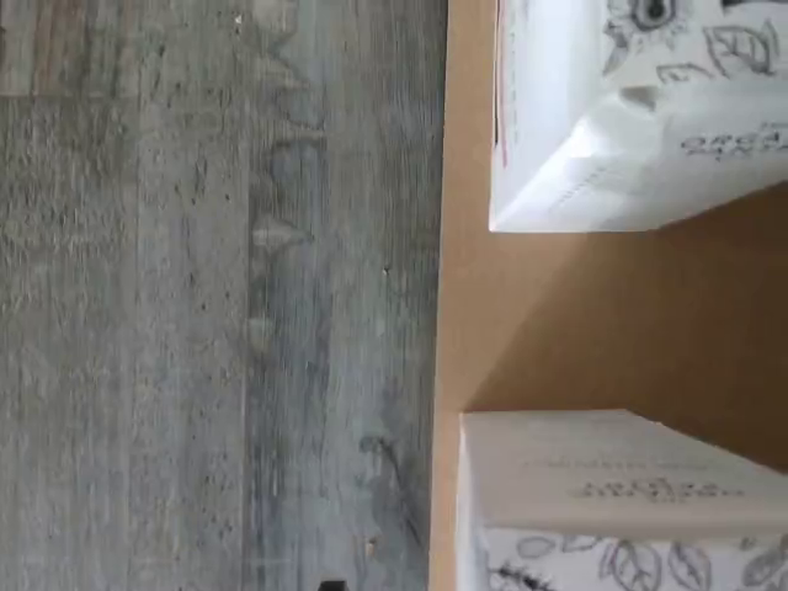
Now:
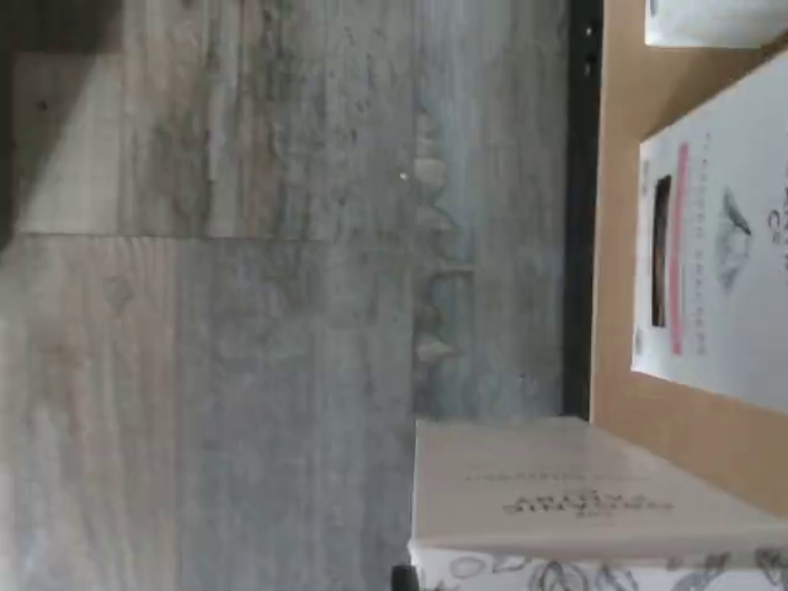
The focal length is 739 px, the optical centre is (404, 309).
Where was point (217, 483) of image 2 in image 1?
[1, 395]
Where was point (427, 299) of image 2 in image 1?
[268, 171]
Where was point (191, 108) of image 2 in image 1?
out of view
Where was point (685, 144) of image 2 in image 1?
out of view
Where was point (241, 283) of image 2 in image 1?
[36, 149]
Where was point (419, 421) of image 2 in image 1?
[255, 323]
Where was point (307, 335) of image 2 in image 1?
[115, 213]
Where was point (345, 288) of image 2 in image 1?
[164, 156]
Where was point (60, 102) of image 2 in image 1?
out of view
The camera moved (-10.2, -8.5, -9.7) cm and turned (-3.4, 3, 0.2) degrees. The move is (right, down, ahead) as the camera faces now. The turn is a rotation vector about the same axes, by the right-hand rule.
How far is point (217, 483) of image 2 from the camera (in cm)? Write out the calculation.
Match in image 1: (1, 395)
Lens distortion: small
With the camera's turn undone = (1, 395) rotated by (3.4, -3, -0.2) degrees = (-48, 354)
Parallax in x = -48 − 217 = -265 px
Pixels from centre = -48 − 404 = -452 px
Depth = (focal length × move right − pixels from centre × move ahead) / parallax = (739 × (-10.2) − (-452) × (-9.7)) / (-265) = (-7537.8 − 4384.4) / (-265) = -11922.2 / (-265) = 45.0 cm
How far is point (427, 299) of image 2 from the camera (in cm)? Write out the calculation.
Match in image 1: (268, 171)
Lens distortion: small
With the camera's turn undone = (268, 171) rotated by (3.4, -3, -0.2) degrees = (225, 124)
Parallax in x = 225 − 427 = -202 px
Pixels from centre = 225 − 404 = -179 px
Depth = (focal length × move right − pixels from centre × move ahead) / parallax = (739 × (-10.2) − (-179) × (-9.7)) / (-202) = (-7537.8 − 1736.3) / (-202) = -9274.1 / (-202) = 45.9 cm
